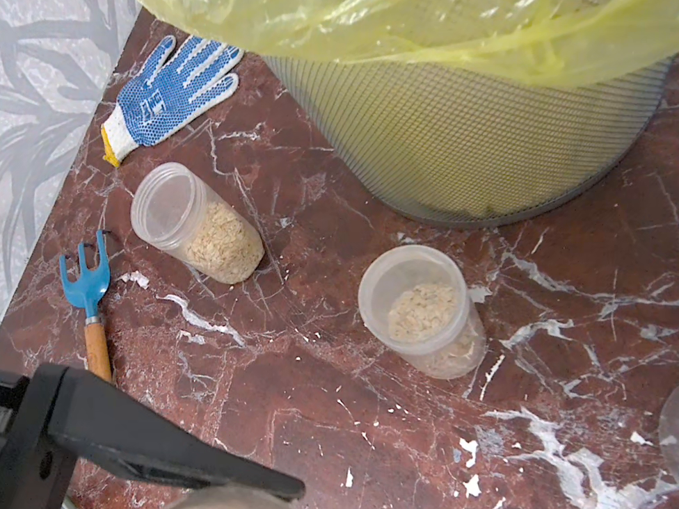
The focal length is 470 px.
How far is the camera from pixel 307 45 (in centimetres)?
17.7

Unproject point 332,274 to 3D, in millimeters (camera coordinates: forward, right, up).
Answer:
(423, -11, -17)

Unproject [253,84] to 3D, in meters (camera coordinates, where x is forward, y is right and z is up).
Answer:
(0.526, -0.099, 0.176)

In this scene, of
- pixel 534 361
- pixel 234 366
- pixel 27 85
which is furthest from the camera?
pixel 27 85

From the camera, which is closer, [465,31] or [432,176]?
[465,31]

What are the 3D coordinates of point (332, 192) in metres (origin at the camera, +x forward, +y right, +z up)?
(0.449, -0.012, 0.053)

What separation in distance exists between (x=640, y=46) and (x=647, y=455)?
22.7 centimetres

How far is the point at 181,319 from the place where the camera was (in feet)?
1.516

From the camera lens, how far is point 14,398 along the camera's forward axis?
12.3cm

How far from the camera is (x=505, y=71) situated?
0.201 meters

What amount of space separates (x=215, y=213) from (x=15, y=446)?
273 millimetres

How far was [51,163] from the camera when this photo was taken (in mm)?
656

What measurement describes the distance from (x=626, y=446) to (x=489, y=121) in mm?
206

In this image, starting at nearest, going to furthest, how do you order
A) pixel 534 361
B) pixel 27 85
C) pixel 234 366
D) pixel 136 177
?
pixel 534 361, pixel 234 366, pixel 136 177, pixel 27 85

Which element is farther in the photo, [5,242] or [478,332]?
[5,242]

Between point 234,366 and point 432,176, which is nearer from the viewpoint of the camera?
point 432,176

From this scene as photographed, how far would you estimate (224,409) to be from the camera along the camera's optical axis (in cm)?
41.5

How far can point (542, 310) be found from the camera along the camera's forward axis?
1.202ft

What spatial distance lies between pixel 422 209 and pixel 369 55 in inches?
7.87

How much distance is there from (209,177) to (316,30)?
36.6 cm

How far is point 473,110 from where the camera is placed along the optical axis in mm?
247

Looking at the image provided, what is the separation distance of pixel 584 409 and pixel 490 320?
73mm

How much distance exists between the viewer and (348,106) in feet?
0.836
